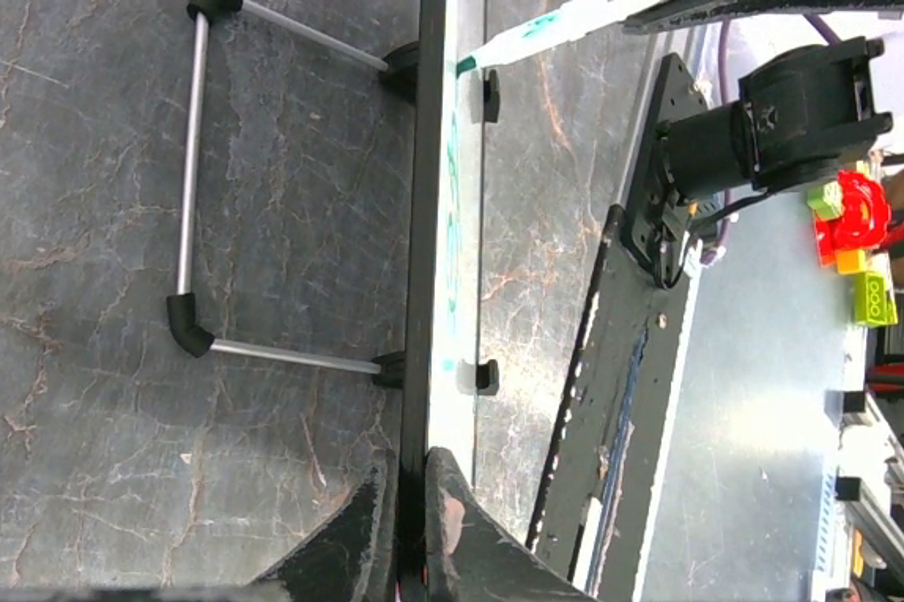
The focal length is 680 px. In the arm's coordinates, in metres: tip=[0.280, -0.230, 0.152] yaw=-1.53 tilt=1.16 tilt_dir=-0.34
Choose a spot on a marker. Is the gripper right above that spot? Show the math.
Marker: at (545, 38)
Where the gripper would land: (166, 468)
Error right in the picture ≈ 0.043 m
Error up in the picture ≈ 0.117 m
Picture right, in the arm's axes = (cos(yaw), sin(yaw)) = (cos(-1.53), sin(-1.53)) = (0.041, -0.999)
Picture up, in the arm's axes = (-sin(yaw), cos(yaw)) = (0.999, 0.041)
Move = error right × picture right + error up × picture up = 0.043 × (0.041, -0.999) + 0.117 × (0.999, 0.041) = (0.119, -0.038) m
New position = tip + move = (0.280, -0.230) + (0.119, -0.038) = (0.399, -0.268) m
Distance to move = √(0.119² + (-0.038)²) = 0.125 m
Lined up (within 0.02 m)? 0.125 ≥ 0.02, so no
